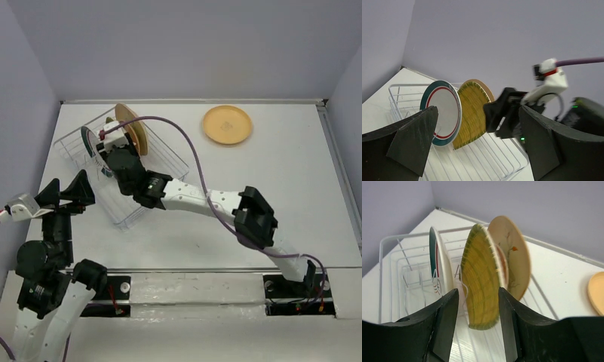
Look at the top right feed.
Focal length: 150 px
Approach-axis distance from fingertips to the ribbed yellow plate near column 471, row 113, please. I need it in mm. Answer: 165 millimeters ahead.
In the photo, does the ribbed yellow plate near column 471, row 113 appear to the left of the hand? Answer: yep
